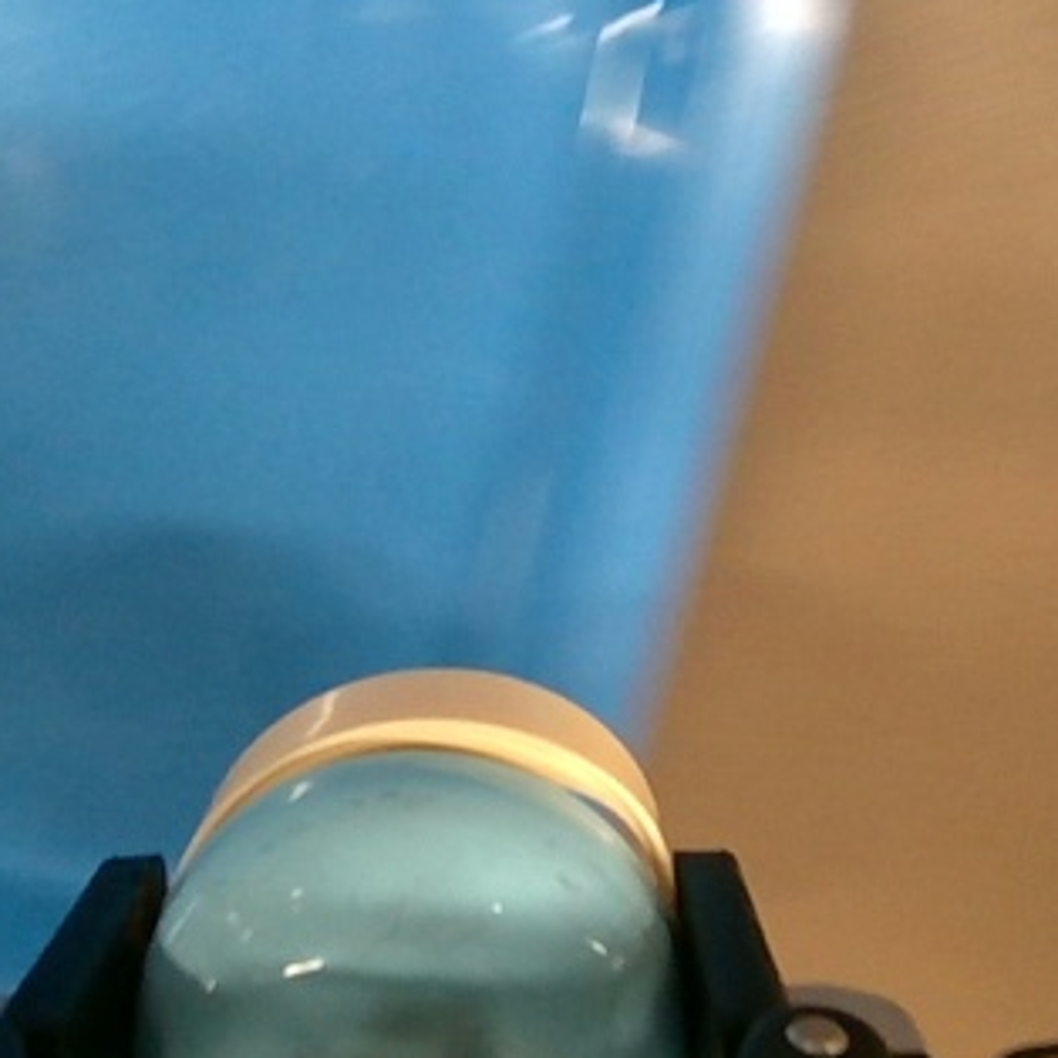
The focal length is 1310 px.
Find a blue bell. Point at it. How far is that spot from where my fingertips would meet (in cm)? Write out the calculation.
Where the fingertips would meet: at (417, 907), depth ≈ 16.4 cm
Blue bell: at (419, 951), depth ≈ 12.1 cm
Ahead = object depth - fingertip depth = 12.1 - 16.4 = -4.3 cm
Right of the fingertips ≈ 0.3 cm
Down from the fingertips ≈ -1.1 cm
Distance = sqrt(ahead^2 + right^2 + down^2) = sqrt((-4.3)^2 + 0.3^2 + (-1.1)^2) = 4.4 cm
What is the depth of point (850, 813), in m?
0.251
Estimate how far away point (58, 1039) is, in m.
0.118
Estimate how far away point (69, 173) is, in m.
0.213
